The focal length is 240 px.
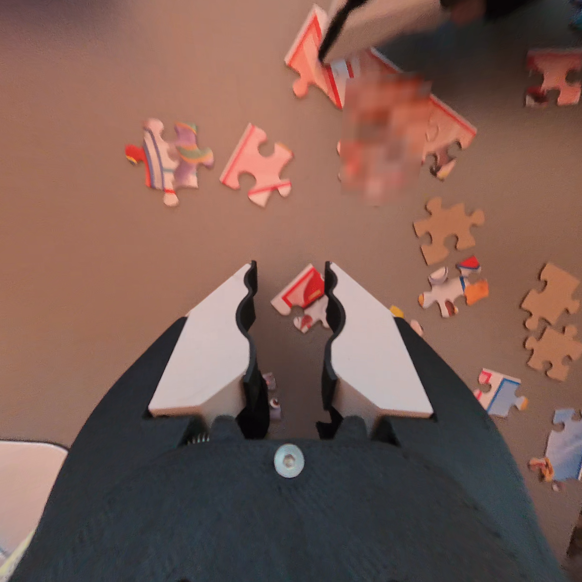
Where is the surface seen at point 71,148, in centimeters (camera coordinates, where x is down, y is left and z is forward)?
(-8.8, 13.5, 15.1)

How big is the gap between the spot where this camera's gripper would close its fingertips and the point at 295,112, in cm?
10.0

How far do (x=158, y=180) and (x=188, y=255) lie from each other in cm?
5.0

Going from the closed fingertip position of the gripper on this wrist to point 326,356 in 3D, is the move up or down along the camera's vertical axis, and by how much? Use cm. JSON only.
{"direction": "down", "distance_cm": 3.6}

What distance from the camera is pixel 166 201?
0.159m

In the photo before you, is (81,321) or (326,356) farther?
(81,321)

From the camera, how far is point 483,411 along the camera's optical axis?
62mm

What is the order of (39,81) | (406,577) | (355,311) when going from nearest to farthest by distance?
(406,577) < (355,311) < (39,81)

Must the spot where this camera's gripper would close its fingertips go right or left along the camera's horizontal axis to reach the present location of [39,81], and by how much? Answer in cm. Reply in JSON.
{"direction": "left", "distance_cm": 14.9}

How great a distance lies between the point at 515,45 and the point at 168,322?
29.9 cm

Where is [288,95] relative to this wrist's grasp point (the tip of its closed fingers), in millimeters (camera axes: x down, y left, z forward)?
(-110, 2, 5)

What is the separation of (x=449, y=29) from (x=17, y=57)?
0.869ft

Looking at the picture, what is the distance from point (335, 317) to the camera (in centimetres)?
10.1

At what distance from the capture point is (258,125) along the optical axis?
158 mm

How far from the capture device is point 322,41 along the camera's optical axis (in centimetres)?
14.3

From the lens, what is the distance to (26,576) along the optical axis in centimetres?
3.9

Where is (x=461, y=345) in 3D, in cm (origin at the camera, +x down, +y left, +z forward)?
(4.2, -13.3, 19.0)

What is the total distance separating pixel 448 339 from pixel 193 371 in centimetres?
19.1

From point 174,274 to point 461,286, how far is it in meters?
0.207

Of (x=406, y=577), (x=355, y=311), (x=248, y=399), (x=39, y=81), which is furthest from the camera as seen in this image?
(x=39, y=81)

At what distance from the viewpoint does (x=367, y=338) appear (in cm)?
8.3

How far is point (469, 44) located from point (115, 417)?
0.271m

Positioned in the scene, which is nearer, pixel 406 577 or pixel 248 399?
pixel 406 577

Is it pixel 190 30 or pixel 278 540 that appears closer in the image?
pixel 278 540

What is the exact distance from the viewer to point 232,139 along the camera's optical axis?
158 mm

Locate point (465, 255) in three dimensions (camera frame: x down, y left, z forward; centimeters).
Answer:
(-2.6, -12.9, 18.0)

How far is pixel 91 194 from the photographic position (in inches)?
6.11
